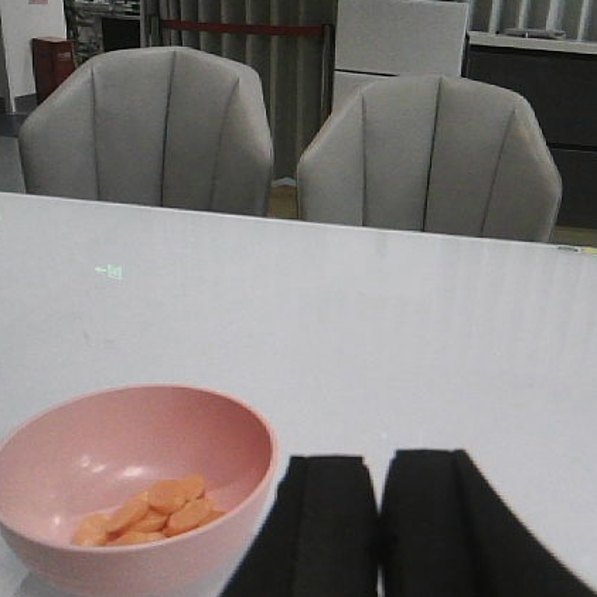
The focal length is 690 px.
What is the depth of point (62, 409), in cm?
37.3
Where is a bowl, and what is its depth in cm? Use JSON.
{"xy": [98, 449], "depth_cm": 36.5}
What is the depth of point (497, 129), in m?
1.27
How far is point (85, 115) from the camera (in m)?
1.34
